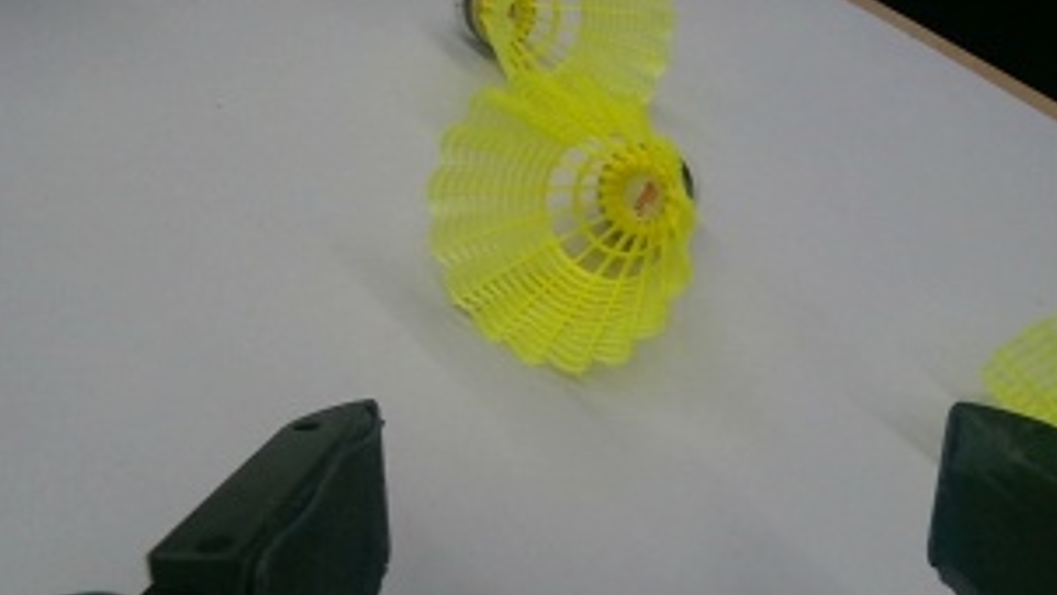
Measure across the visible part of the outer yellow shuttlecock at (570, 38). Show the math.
Physical span ≈ 6.3 cm
Opposite edges: (481, 38), (670, 38)
Span in the image = 670 − 481 = 189 px
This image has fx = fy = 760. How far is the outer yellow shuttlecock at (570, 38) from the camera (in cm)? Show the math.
Depth = focal length × physical span / span in the image = 760 × 6.3 / 189 = 25.3 cm
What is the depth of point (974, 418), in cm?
9.1
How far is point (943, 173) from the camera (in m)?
0.302
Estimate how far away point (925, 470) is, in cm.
18.7
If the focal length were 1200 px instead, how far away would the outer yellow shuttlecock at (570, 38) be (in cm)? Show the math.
Depth = focal length × physical span / span in the image = 1200 × 6.3 / 189 = 40.0 cm
